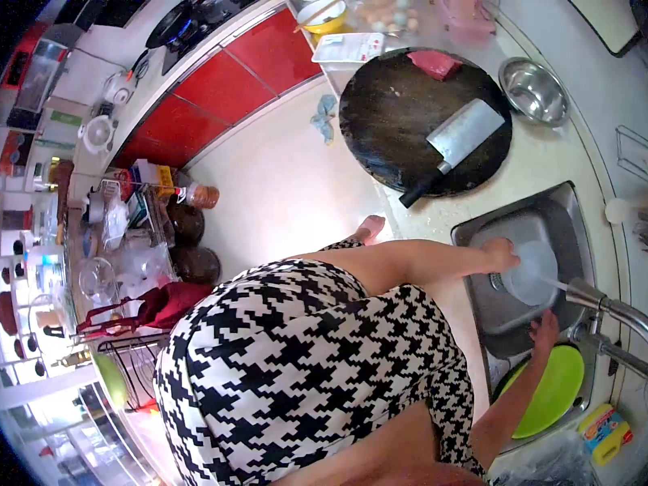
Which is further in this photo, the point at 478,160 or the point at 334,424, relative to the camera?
the point at 478,160

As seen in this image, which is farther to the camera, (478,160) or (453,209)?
(453,209)

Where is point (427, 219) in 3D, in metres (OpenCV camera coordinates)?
(0.212, -0.049, 0.481)

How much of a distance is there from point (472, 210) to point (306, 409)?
47.9 centimetres

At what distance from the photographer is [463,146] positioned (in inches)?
15.75

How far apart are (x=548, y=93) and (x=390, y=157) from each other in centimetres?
45.1

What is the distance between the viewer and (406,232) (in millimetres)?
498

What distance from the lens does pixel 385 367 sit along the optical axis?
155 mm

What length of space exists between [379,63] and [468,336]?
0.64m

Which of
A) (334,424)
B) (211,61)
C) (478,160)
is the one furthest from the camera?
(211,61)

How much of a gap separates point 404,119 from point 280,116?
1367 mm

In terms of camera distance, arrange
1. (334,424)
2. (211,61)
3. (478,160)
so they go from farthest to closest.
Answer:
(211,61) → (478,160) → (334,424)

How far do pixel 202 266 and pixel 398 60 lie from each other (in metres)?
1.51

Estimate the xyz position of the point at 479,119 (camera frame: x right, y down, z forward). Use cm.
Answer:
(31.4, -25.7, 38.8)

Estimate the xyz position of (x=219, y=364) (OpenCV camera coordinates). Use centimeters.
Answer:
(-5.0, 5.7, 10.0)

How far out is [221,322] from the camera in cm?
11.4

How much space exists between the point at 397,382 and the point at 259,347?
10.9 cm

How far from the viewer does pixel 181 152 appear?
56.20 inches

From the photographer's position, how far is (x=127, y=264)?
35.97 inches

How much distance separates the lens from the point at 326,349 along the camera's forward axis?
0.13 m

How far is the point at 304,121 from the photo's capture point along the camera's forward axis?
155.4 centimetres

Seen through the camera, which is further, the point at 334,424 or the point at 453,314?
the point at 453,314

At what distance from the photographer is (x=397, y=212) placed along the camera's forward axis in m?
0.50
